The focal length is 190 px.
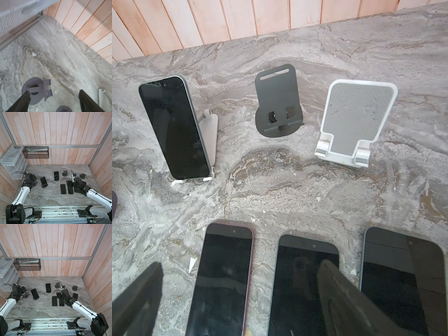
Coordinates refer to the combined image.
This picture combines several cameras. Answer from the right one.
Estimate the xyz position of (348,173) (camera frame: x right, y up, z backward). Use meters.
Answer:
(0.091, -0.006, -0.290)

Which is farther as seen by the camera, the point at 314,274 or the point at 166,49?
the point at 166,49

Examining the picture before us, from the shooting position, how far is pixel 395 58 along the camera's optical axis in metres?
0.372

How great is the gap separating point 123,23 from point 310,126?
1.813 feet

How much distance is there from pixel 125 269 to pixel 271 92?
33.5cm

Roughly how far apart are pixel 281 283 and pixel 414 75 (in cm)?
35.9

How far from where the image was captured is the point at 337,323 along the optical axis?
0.294 feet

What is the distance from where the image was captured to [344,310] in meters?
0.085

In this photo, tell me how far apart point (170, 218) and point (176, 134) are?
129 millimetres

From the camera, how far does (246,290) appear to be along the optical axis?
0.230m

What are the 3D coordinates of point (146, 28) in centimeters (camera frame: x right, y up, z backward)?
(-35.0, 34.8, -42.7)

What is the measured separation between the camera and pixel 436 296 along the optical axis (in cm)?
22.2

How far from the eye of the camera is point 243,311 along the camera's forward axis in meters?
0.223

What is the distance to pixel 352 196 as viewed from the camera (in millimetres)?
276

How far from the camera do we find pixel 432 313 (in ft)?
0.716

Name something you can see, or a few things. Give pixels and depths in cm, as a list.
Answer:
- white stand (210, 128): 33.5 cm
- flat phones (225, 276): 23.3 cm
- empty stands (277, 98): 28.0 cm

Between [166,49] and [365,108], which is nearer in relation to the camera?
[365,108]

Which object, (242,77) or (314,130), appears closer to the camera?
(314,130)
